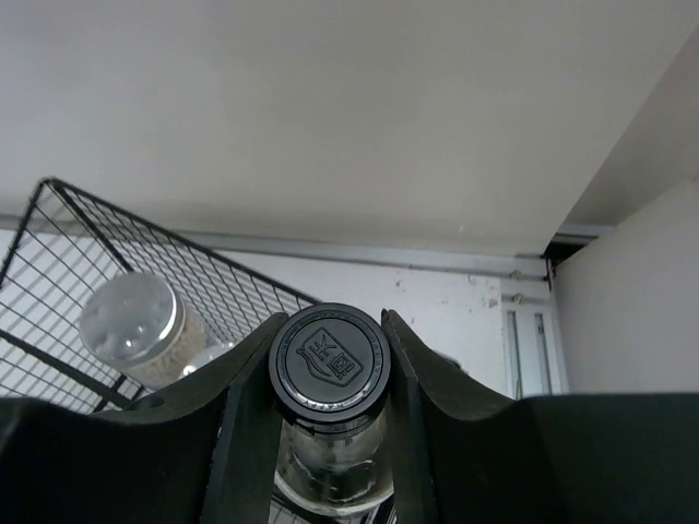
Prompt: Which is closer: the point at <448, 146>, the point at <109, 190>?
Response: The point at <448, 146>

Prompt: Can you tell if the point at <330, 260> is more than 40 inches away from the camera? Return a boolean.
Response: False

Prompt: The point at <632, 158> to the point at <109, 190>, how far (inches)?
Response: Approx. 20.4 inches

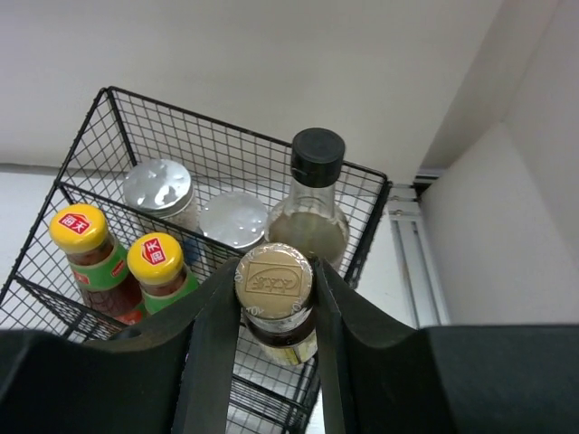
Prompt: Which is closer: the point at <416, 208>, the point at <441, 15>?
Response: The point at <441, 15>

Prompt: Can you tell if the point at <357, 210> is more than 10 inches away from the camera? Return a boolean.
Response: True

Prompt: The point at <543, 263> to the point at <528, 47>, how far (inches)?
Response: Approx. 9.7 inches

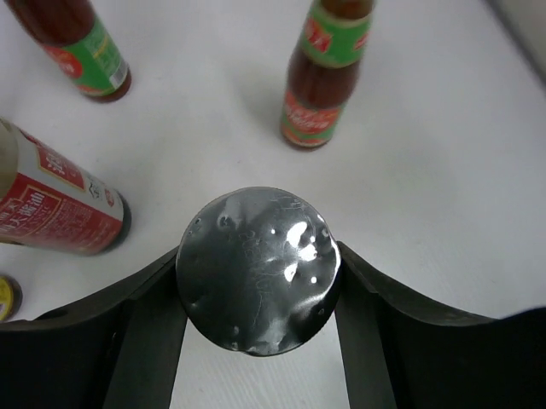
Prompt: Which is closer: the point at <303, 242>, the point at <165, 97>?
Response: The point at <303, 242>

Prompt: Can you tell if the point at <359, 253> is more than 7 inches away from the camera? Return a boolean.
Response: True

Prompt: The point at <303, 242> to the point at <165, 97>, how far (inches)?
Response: Approx. 10.8 inches

